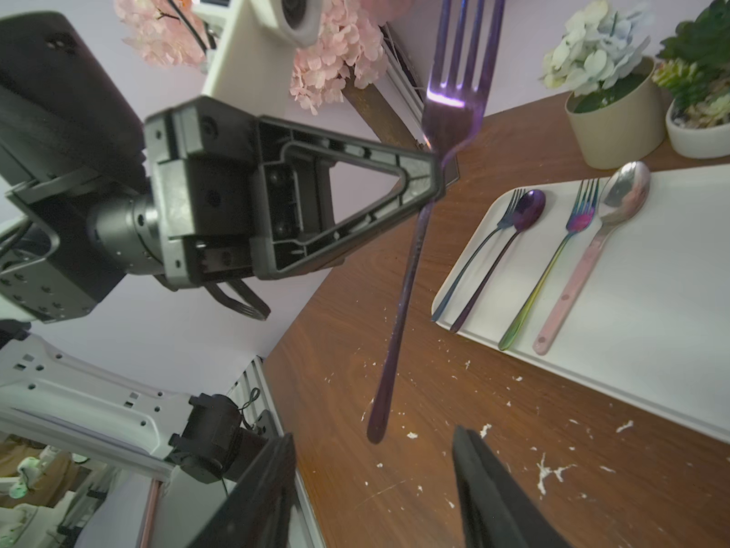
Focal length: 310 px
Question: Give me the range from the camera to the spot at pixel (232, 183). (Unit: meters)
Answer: The camera is 0.136 meters from the spot at pixel (232, 183).

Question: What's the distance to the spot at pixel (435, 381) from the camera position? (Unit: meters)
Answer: Its depth is about 0.359 meters.

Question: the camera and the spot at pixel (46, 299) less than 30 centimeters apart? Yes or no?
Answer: yes

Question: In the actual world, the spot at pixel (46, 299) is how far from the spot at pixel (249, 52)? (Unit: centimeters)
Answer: Estimated: 19.6 centimeters.

